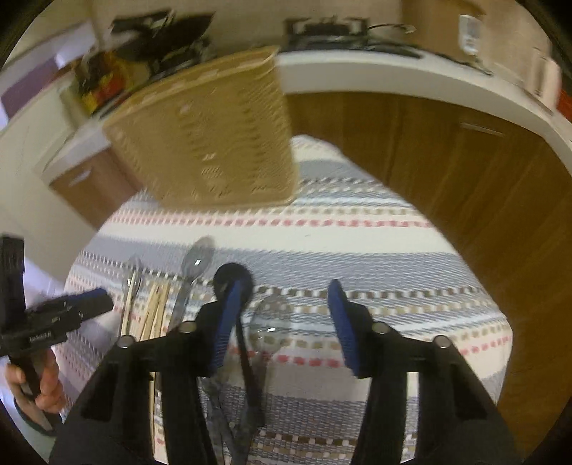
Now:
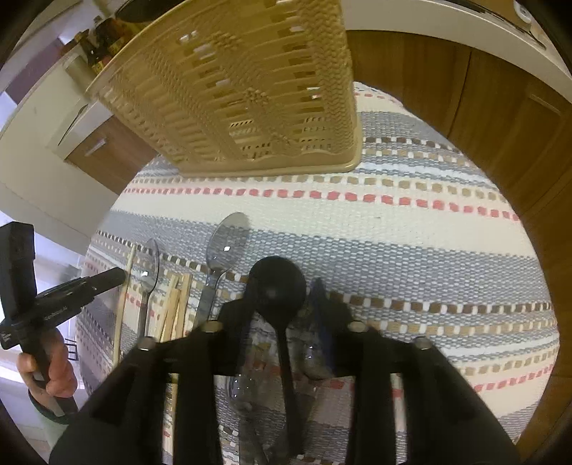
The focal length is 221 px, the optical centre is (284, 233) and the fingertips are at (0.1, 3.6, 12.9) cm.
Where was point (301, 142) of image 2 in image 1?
[254, 184]
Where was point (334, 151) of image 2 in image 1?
[276, 190]
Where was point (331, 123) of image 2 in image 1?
[273, 171]
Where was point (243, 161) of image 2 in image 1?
[211, 198]
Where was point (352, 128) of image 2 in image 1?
[290, 175]
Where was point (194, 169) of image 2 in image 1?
[174, 204]
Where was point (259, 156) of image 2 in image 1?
[223, 194]
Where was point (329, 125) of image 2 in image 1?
[271, 172]
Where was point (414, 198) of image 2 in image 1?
[335, 220]
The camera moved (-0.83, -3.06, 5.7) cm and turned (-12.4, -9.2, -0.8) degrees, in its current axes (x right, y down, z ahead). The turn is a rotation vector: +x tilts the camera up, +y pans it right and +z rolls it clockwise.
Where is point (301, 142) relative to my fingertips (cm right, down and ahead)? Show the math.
Match in image 1: (254, 184)
Lens distortion: too large to triangulate
Depth ≈ 13.9 cm
Right of the camera ≈ 1.1 cm
Down from the camera ≈ -6.1 cm
Offset = (right, down, depth) - fingertips = (1.1, -6.1, 13.9) - (0.1, 3.6, 12.9) = (1.0, -9.7, 1.0) cm
Is that point where the fingertips would close? no
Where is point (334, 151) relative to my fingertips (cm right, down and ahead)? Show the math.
Match in image 1: (276, 190)
Lens distortion: too large to triangulate
Depth ≈ 14.2 cm
Right of the camera ≈ 3.5 cm
Down from the camera ≈ -5.6 cm
Offset = (right, down, depth) - fingertips = (3.5, -5.6, 14.2) - (0.1, 3.6, 12.9) = (3.4, -9.2, 1.3) cm
Is that point where the fingertips would close? no
